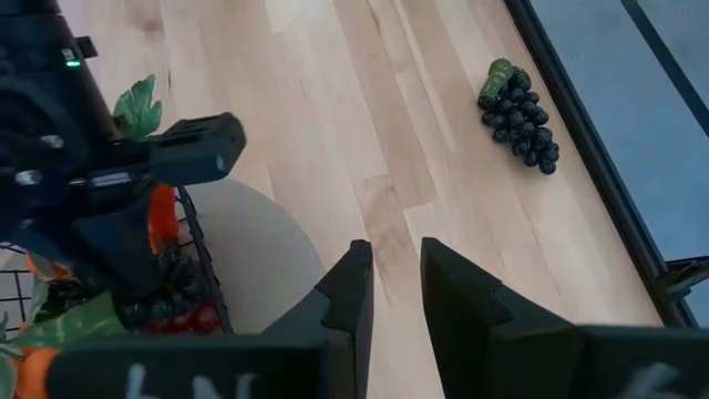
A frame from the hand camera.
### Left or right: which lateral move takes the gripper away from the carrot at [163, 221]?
Right.

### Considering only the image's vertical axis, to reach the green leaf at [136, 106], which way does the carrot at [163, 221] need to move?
Up.

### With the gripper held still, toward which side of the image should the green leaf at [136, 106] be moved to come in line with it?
Right.

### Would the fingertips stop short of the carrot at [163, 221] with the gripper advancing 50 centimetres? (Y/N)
N.

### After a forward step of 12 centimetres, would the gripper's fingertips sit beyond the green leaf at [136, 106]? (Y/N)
N.

